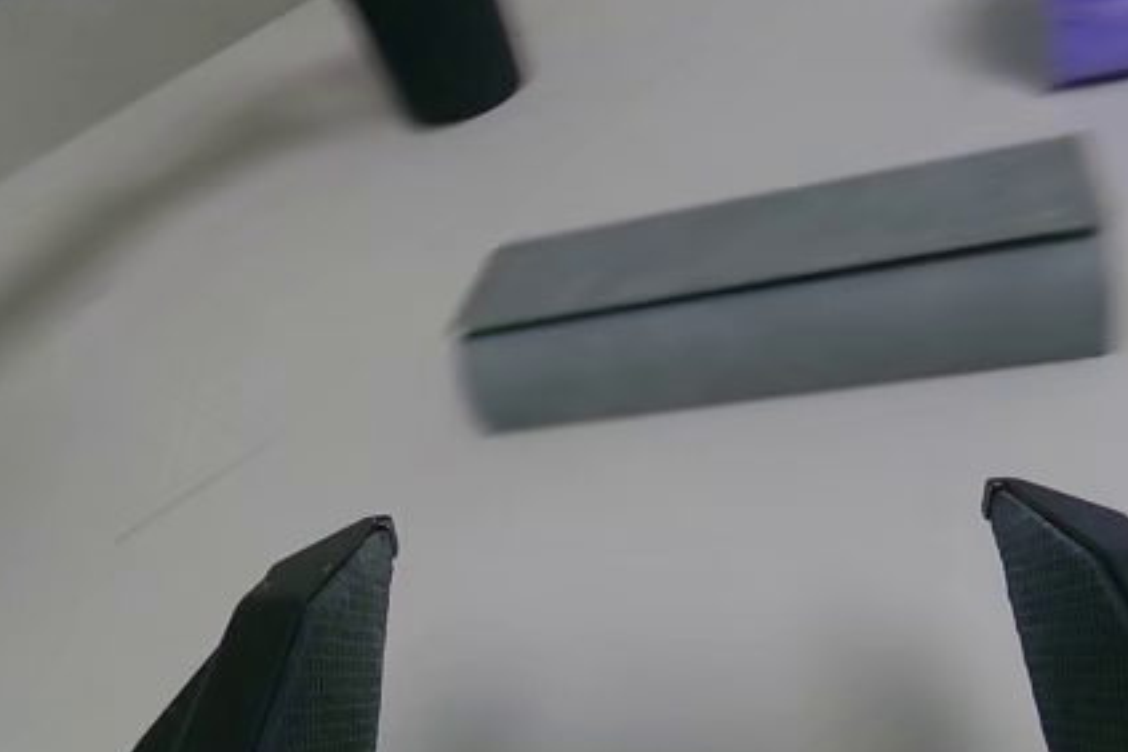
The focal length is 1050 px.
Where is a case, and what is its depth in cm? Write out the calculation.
Location: (788, 313)
Edge pixels: (454, 332), (1101, 243)
Apparent span = √((1101 - 454)² + (332 - 243)²) = 653 px
Real span ≈ 15.0 cm
Depth = focal length × real span / apparent span = 1050 × 15.0 / 653 = 24.1 cm
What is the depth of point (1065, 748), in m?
0.106
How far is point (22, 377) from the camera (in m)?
0.399
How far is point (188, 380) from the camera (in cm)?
35.6
